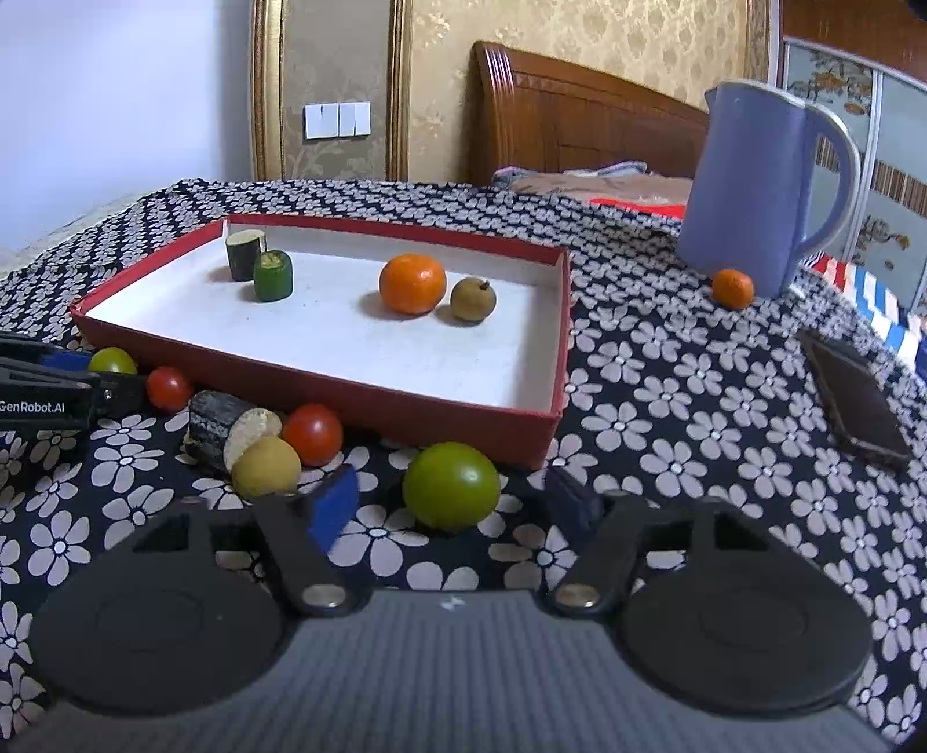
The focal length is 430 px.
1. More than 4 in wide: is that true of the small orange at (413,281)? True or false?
False
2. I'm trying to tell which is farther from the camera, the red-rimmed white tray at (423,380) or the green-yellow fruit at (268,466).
The red-rimmed white tray
